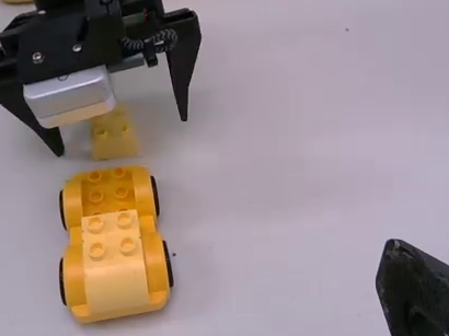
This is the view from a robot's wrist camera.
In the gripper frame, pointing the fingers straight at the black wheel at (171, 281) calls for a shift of 0.1 cm right and 11.8 cm down.
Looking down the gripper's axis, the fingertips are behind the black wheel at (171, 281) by 10.2 cm.
